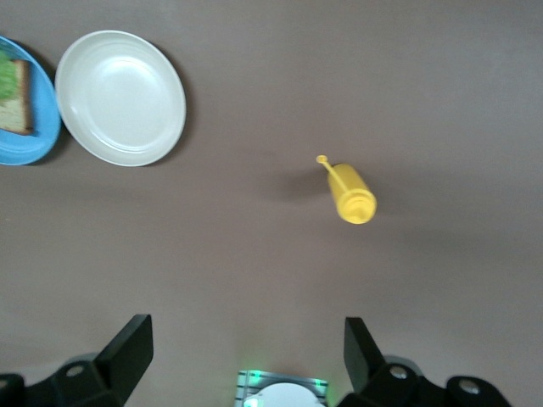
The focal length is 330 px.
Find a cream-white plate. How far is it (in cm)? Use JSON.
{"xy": [120, 89], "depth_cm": 50.8}
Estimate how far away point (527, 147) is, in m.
0.516
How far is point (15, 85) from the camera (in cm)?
49.5
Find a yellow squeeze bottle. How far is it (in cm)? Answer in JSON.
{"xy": [355, 201], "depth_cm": 41.0}
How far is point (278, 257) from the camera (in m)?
0.607
